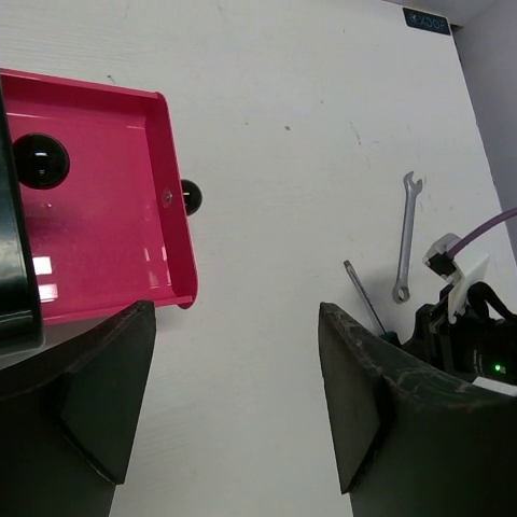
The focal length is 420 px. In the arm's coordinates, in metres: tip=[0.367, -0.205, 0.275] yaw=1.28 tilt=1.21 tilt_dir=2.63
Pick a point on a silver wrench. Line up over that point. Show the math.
Silver wrench: at (401, 291)
Spot straight below the gripper: (104, 349)
Error right in the image ≈ 0.356 m
Error up in the image ≈ 0.084 m
Image right, in the arm's axes = (cos(yaw), sin(yaw)) = (cos(1.28), sin(1.28)) = (0.287, 0.958)
Image up, in the arm's axes = (-sin(yaw), cos(yaw)) = (-0.958, 0.287)
Move = error right × image right + error up × image up = 0.356 × (0.287, 0.958) + 0.084 × (-0.958, 0.287) = (0.022, 0.365) m
Target = tip + move = (0.367, -0.205) + (0.022, 0.365) = (0.389, 0.160) m
Distance to move = √(0.022² + 0.365²) = 0.366 m
Lined up before the move (within 0.02 m)? 0.366 ≥ 0.02, so no
